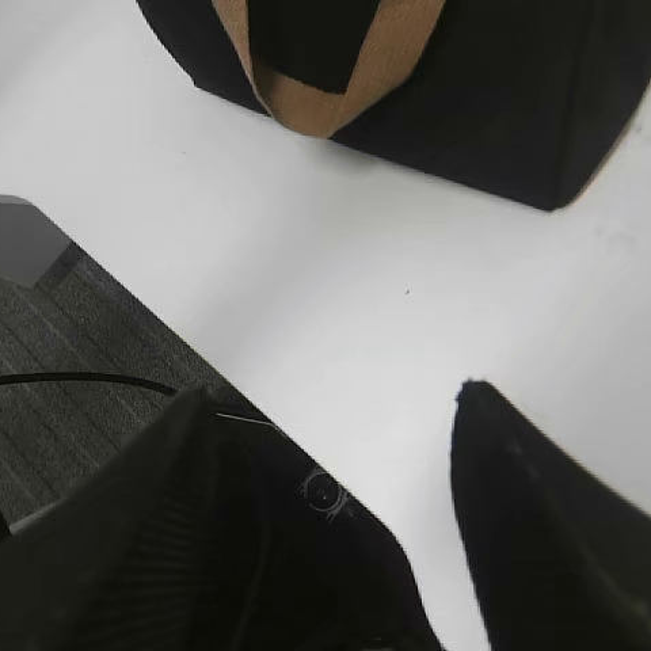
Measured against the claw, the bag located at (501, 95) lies right.
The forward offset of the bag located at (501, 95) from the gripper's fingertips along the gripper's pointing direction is 18.6 cm.
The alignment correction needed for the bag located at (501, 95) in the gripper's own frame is 7.3 cm right and 3.6 cm up.
